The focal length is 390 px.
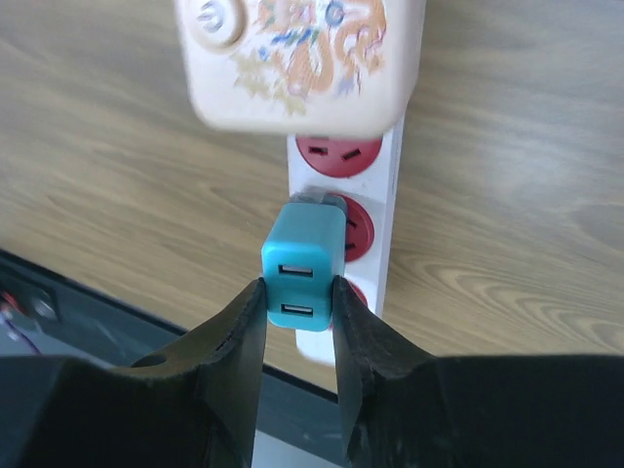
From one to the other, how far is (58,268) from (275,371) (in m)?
0.261

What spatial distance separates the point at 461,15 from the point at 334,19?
4.52 inches

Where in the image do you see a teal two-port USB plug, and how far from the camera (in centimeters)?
(303,264), 13.2 centimeters

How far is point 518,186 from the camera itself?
0.203 meters

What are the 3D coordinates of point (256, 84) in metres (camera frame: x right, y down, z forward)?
(-0.013, -0.035, 0.088)

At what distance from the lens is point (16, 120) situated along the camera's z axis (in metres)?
0.295

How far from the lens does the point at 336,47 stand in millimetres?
85

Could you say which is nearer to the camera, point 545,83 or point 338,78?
point 338,78

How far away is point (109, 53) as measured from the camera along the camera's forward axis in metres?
0.234

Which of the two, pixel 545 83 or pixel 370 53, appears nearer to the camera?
pixel 370 53

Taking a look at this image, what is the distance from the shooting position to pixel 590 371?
33 millimetres

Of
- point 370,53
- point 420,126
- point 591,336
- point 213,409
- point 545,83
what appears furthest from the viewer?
point 591,336

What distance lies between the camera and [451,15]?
168mm

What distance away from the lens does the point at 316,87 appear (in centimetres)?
8.9

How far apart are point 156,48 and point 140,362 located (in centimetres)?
21.0

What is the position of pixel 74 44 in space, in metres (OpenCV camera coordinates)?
(-0.149, -0.121, 0.238)

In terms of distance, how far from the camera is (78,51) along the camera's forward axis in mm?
240

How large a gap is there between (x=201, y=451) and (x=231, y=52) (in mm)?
80
